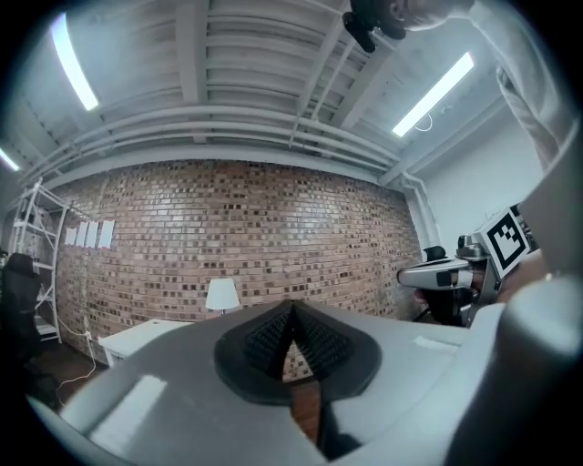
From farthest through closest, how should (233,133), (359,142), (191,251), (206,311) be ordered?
(359,142)
(233,133)
(191,251)
(206,311)

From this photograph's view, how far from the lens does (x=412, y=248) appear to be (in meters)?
1.935

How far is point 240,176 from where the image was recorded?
1366mm

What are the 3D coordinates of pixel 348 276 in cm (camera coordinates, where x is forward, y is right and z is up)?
(139.4, 62.9, -48.0)

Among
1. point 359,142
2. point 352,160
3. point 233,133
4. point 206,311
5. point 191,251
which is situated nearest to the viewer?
point 206,311

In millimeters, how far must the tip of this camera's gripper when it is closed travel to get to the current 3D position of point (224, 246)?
1168

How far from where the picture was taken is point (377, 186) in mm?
2090

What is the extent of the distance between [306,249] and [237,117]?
5.807 feet

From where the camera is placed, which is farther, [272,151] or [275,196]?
[272,151]

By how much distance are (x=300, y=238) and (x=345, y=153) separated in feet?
5.056

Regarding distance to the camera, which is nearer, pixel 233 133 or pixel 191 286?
pixel 191 286

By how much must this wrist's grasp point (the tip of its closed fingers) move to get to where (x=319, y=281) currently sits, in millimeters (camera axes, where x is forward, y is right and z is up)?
(1170, 271, -429)

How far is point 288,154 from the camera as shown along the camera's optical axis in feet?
5.418

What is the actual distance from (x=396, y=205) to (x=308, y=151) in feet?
6.048

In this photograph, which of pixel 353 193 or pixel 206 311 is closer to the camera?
pixel 206 311

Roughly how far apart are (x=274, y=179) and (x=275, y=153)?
429 mm

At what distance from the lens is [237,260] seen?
1119 mm

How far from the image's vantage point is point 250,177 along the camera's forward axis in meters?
1.397

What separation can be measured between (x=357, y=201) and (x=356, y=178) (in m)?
0.451

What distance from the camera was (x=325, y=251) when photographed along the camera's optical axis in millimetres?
1397

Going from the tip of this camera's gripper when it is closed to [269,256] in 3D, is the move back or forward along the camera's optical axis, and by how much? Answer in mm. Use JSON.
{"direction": "forward", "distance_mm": 1103}

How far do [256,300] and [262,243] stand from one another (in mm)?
503

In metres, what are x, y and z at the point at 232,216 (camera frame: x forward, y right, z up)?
(1.220, -0.539, 0.151)

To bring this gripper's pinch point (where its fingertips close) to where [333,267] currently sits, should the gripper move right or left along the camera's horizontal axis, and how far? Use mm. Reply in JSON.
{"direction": "right", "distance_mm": 442}

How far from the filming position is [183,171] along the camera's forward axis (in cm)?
118.6

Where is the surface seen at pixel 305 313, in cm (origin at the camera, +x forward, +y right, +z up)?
(8.7, 1.0, -5.7)

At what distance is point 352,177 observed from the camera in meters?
1.918
